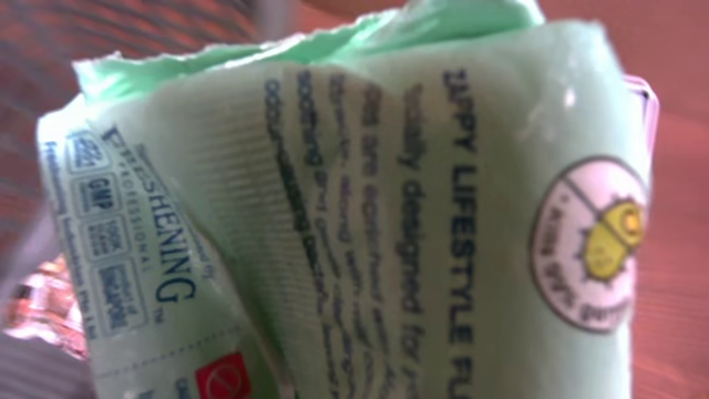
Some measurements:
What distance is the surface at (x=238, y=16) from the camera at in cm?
54.0 cm
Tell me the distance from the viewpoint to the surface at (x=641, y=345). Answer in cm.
44.5 cm
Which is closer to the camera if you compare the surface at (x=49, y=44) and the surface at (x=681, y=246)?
The surface at (x=49, y=44)
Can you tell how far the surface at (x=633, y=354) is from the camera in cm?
44.1 cm
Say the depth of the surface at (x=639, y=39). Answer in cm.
46.6 cm
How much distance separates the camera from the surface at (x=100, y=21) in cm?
47.8 cm
